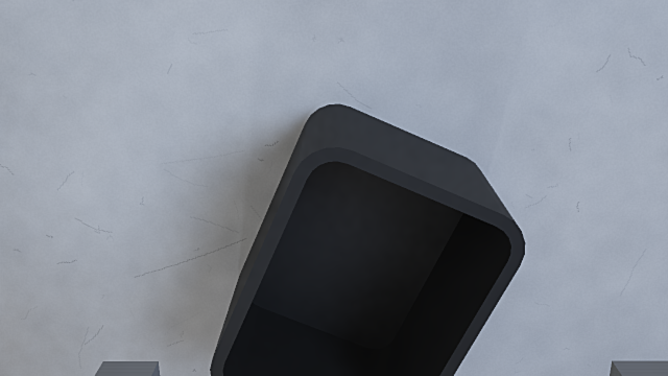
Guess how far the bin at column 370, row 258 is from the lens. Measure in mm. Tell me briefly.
Roughly 273 mm from the viewpoint.

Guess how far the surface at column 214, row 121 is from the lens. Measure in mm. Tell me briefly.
Roughly 256 mm from the viewpoint.

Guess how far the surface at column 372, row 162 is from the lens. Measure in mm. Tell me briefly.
Roughly 195 mm from the viewpoint.

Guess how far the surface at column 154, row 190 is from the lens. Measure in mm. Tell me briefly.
Roughly 267 mm from the viewpoint.

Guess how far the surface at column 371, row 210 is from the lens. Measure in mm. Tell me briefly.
Roughly 266 mm from the viewpoint.

